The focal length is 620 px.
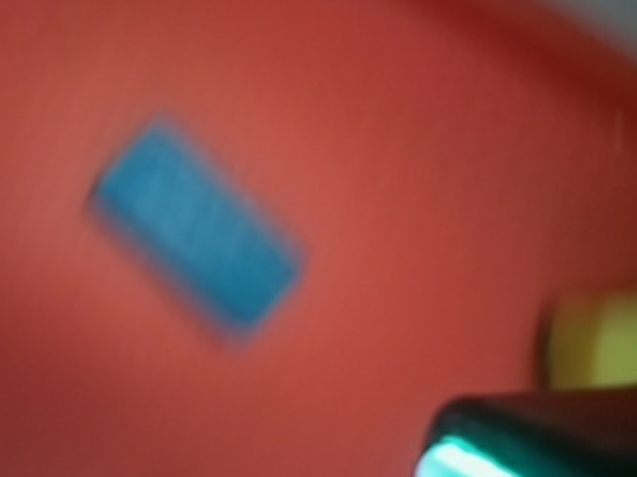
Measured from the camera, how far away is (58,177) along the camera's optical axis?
16.6cm

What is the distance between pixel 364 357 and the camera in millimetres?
194

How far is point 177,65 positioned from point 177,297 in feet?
0.225

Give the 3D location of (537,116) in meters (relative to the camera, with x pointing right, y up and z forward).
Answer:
(0.072, 0.040, 0.217)

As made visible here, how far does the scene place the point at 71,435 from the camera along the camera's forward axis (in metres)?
0.163

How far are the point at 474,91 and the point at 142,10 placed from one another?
0.355 ft

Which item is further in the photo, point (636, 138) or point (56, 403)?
point (636, 138)

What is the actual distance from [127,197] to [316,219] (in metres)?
0.058

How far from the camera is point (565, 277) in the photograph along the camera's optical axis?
218 mm

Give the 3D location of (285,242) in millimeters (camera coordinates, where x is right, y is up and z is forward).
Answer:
(-10, -1, 186)

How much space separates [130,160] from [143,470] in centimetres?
9.1

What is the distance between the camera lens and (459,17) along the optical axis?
205 mm

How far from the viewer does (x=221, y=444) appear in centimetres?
17.7

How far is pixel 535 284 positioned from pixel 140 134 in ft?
0.449

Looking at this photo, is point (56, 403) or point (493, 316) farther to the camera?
point (493, 316)

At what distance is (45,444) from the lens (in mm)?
160

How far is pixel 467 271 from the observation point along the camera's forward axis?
0.677 feet

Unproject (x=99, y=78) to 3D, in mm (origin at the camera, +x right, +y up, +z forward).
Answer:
(-62, 47, 172)

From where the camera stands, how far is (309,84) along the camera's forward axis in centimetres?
19.2

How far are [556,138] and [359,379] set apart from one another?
104mm
